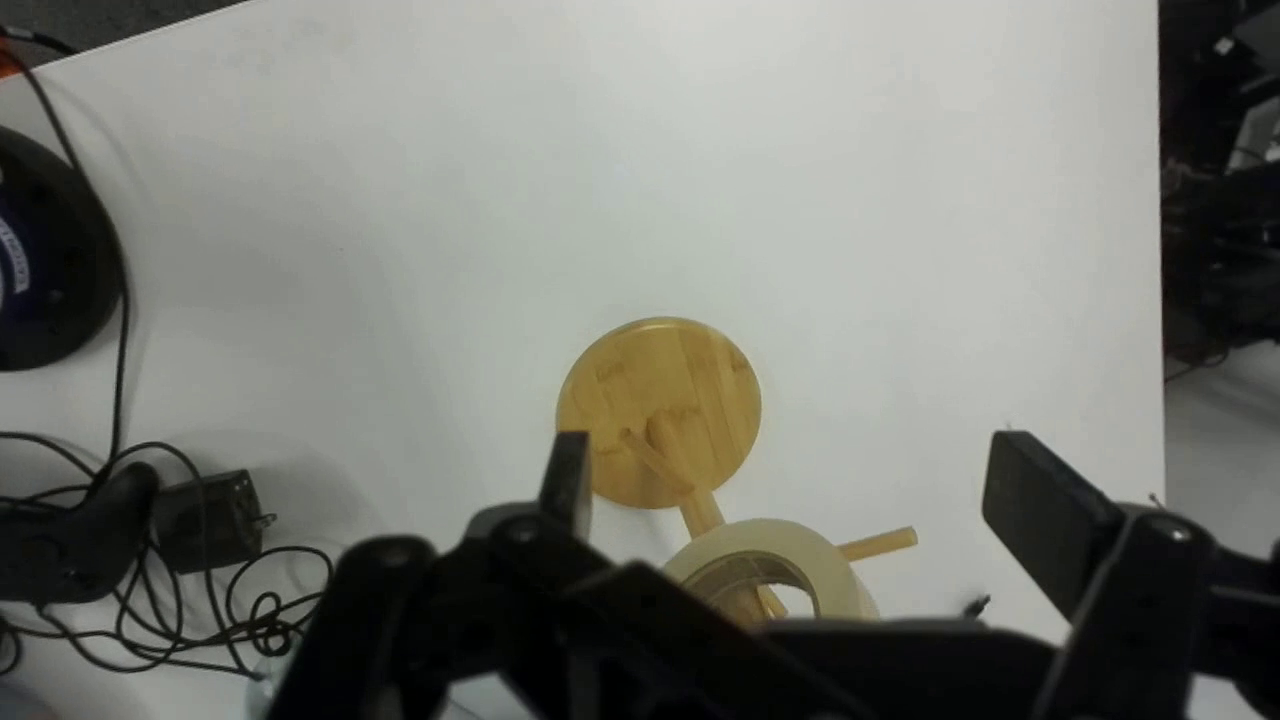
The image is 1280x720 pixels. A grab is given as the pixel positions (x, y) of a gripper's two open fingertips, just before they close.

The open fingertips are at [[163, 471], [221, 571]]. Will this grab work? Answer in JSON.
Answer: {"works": true}

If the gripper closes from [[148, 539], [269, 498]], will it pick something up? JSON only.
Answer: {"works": true}

